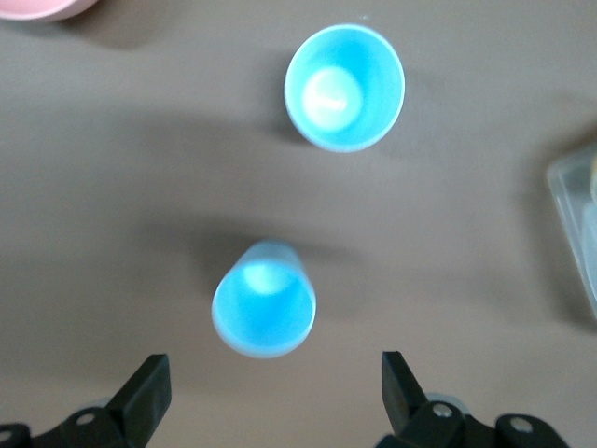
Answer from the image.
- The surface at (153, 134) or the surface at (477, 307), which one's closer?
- That's the surface at (153, 134).
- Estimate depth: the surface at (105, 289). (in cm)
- Roughly 34.9 cm.
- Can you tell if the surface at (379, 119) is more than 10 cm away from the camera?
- yes
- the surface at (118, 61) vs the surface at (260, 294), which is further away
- The surface at (260, 294) is the more distant one.
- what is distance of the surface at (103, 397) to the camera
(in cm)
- 38.1 cm.
